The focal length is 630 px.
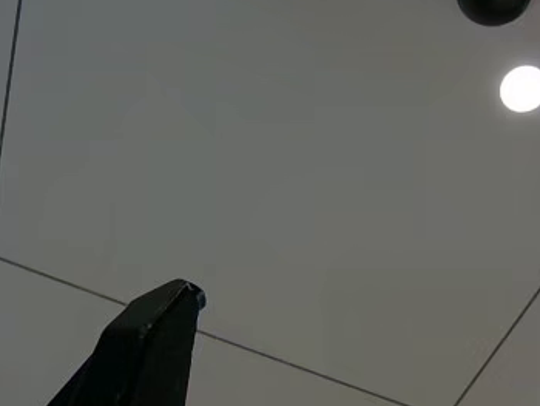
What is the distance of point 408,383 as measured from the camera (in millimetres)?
743

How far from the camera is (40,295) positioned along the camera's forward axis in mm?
746

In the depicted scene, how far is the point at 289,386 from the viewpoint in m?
0.760

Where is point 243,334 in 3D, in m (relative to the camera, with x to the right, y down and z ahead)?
(-0.030, 0.151, 0.727)

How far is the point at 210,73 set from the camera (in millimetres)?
587

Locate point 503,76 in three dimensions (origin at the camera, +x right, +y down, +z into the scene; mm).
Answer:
(213, -115, 557)

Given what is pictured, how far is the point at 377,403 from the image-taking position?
2.499 feet

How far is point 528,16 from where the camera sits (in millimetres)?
529

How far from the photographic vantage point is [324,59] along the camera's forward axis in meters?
0.566

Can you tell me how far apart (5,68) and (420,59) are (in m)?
0.395

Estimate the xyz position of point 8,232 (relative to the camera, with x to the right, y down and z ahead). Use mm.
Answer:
(-286, 32, 716)

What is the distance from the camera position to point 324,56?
1.852 ft

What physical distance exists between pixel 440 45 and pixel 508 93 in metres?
0.079

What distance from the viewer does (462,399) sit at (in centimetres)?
74.3
